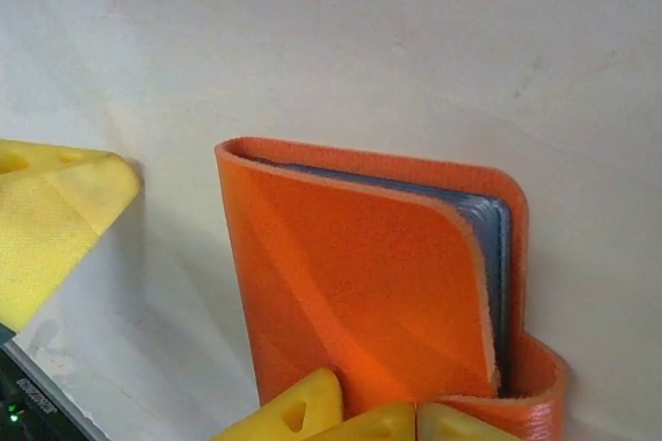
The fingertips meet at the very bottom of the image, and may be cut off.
Compute the distance between the fingertips and the card holder located at (364, 272).
A) 5 centimetres B) 3 centimetres

B)

